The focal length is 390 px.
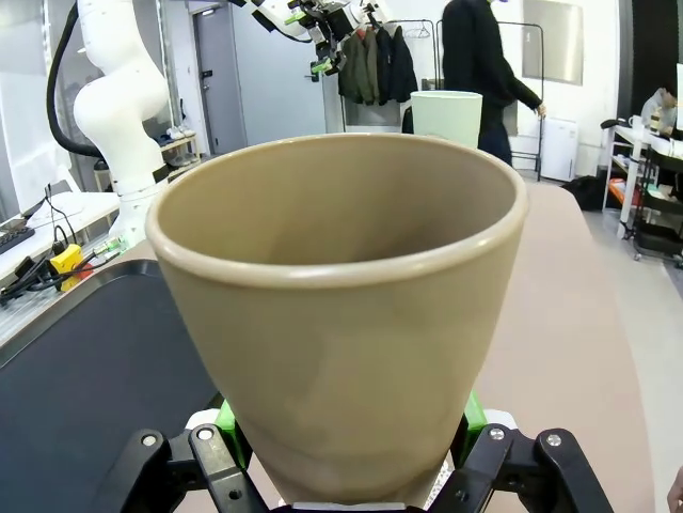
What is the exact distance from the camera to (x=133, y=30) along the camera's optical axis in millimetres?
543

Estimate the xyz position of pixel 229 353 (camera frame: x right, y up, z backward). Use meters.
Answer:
(-0.020, -0.015, -0.066)

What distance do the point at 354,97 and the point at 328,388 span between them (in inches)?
151.47

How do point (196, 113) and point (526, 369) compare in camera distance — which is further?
point (196, 113)

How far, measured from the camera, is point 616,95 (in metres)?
2.76

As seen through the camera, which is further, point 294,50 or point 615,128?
point 294,50

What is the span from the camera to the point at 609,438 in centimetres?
18.5

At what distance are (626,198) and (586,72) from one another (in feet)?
5.33

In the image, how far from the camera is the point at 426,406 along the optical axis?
0.243 feet

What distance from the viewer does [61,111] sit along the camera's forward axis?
220.4 centimetres

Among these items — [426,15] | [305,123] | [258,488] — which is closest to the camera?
[258,488]

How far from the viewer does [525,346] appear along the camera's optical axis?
0.27 meters

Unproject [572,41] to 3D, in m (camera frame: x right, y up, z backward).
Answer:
(2.120, 2.118, -2.686)

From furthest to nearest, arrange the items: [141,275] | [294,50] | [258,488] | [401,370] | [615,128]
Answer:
[294,50], [615,128], [141,275], [258,488], [401,370]

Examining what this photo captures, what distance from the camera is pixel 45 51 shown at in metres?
1.81

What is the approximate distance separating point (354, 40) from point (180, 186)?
3833 millimetres

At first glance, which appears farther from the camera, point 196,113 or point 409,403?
point 196,113

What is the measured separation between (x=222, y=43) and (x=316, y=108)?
1.67 m

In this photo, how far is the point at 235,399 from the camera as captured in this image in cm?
7.8

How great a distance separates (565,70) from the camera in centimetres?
285.4

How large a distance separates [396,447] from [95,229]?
3.762 ft

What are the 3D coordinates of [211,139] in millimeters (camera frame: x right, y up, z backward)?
(-1743, 1723, -4718)

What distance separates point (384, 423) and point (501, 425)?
4.9 cm
